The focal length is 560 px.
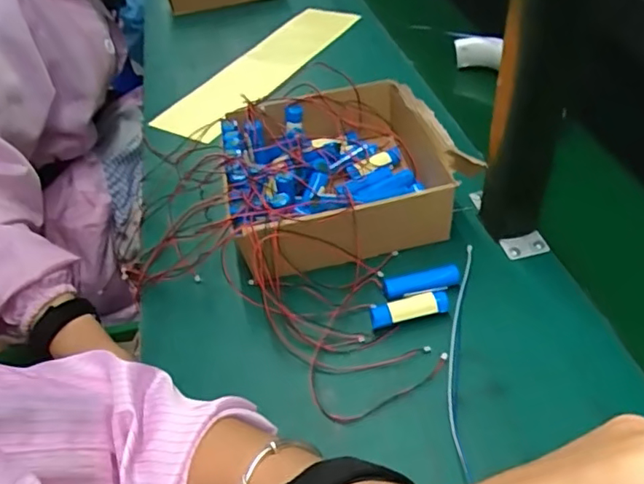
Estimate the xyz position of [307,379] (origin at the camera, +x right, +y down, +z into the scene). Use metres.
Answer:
(-0.012, 0.113, 0.462)

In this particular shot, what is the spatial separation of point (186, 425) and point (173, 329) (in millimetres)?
222

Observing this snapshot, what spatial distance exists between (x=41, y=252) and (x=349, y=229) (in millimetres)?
300

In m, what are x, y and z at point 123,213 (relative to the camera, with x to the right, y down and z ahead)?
(-0.294, -0.043, 0.832)

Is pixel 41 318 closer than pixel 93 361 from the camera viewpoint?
No

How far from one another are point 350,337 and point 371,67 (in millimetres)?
479

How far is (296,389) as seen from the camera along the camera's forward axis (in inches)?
18.13

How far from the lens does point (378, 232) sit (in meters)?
0.52

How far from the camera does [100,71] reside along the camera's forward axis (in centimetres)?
73.3

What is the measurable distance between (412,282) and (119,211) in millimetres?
510

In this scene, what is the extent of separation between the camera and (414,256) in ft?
1.78

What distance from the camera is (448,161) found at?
51.8 cm

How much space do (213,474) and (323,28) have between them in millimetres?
767

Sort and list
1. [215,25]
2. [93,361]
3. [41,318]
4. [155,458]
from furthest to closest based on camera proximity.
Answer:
[215,25] > [41,318] > [93,361] > [155,458]

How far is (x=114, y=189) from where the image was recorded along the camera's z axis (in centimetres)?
83.0

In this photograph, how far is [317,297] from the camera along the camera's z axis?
0.51 m

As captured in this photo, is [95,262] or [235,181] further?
[95,262]

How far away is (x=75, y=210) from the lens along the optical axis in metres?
0.77

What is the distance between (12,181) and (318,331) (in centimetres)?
36.3

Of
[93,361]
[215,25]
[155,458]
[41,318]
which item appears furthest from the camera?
[215,25]

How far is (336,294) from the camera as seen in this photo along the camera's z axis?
1.653ft

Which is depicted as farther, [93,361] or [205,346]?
[205,346]

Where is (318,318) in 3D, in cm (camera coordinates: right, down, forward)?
(-0.3, 6.7, 49.3)
